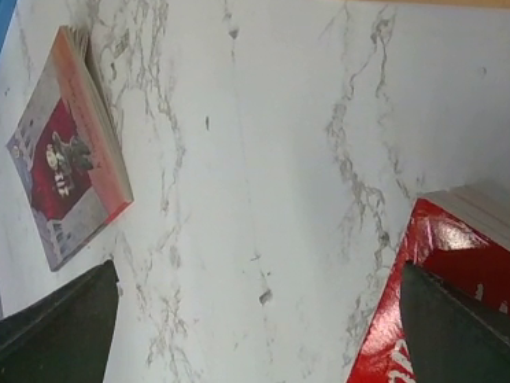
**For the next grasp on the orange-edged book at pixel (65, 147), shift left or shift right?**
left

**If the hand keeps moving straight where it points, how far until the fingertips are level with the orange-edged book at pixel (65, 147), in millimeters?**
213

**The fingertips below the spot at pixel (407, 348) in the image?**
no

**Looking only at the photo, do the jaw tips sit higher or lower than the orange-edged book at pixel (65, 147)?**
lower

